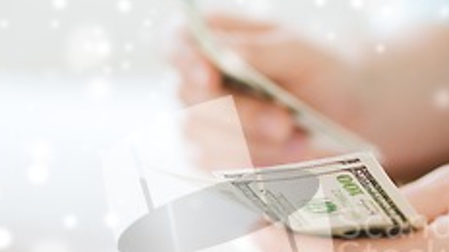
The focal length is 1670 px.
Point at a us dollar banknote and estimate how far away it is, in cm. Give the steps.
Position in the image: (328, 196)
Edges: (215, 175), (422, 218)
Span in the image = √((422 - 215)² + (218 - 175)²) = 211 px
Real span ≈ 8.7 cm
Distance from the camera = focal length × real span / span in the image = 1670 × 8.7 / 211 = 68.9 cm
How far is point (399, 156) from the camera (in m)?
0.998
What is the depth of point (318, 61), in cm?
97.1
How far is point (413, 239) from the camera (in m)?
0.713
